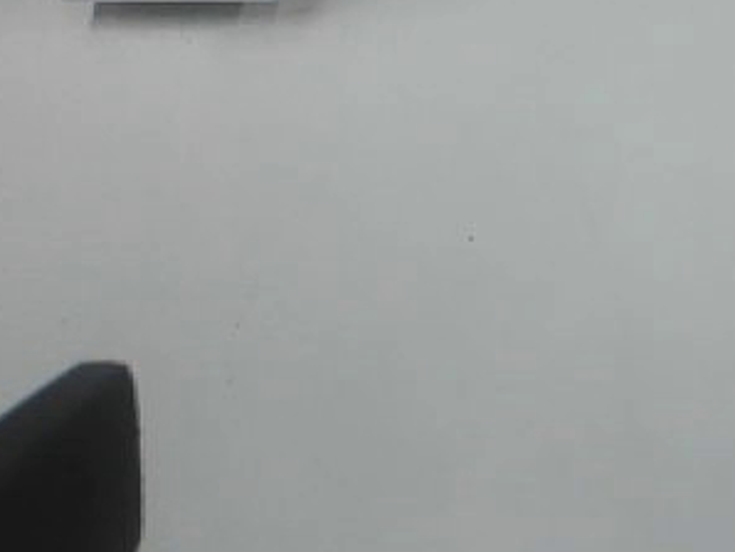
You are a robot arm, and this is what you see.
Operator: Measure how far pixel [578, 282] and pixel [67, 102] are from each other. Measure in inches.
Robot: 9 inches
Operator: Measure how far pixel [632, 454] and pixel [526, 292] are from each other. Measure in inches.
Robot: 3 inches
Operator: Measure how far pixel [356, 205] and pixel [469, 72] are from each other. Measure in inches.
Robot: 3 inches
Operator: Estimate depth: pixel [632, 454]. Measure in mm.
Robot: 384 millimetres
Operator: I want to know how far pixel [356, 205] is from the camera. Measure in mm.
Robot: 458 millimetres
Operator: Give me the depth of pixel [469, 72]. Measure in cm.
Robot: 50 centimetres
